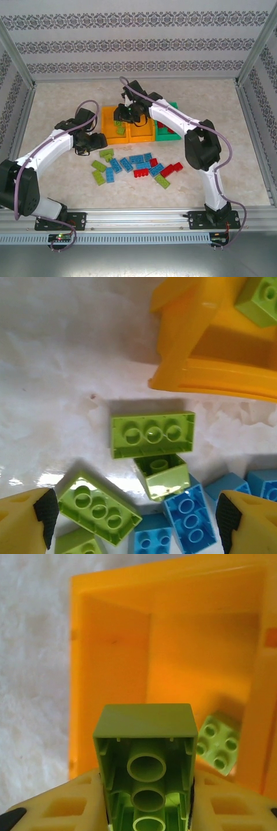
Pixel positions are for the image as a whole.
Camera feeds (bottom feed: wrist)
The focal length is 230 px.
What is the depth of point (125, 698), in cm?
18.7
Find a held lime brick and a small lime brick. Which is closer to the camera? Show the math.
Held lime brick: pixel (145, 753), depth ~ 7.5 cm
Small lime brick: pixel (219, 744), depth ~ 15.6 cm
Depths: 7.5 < 15.6
Closer: held lime brick
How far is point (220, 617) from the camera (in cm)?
16.4
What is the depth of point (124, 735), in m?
0.07
